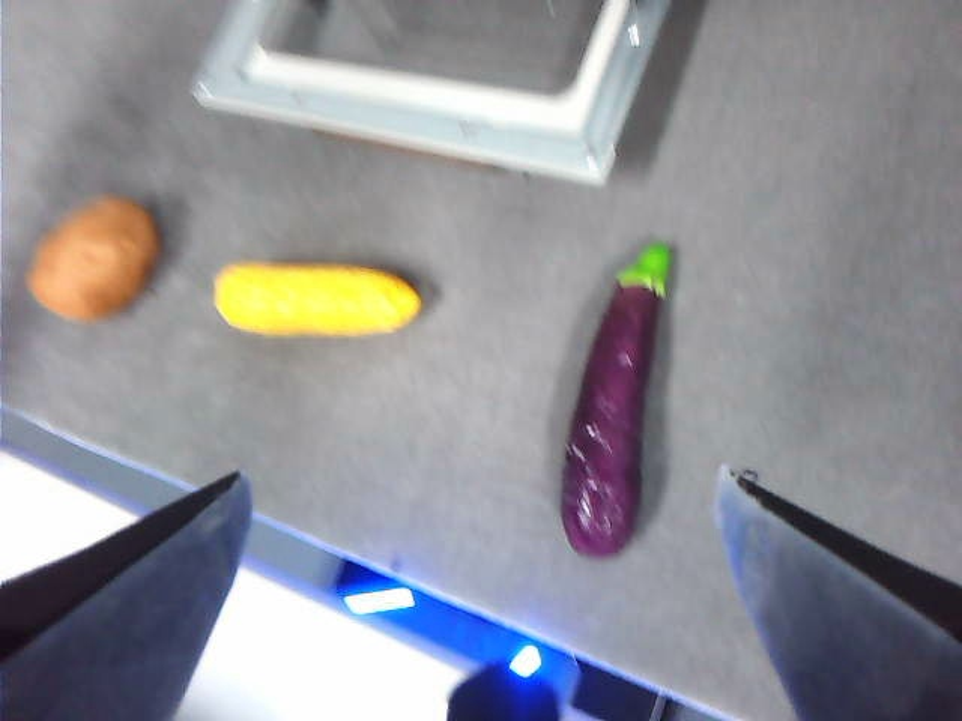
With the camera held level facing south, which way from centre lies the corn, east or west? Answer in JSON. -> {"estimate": "east"}
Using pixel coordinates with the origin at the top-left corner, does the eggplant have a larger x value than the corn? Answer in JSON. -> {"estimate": "yes"}
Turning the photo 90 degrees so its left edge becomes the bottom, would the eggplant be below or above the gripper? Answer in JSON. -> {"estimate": "above"}
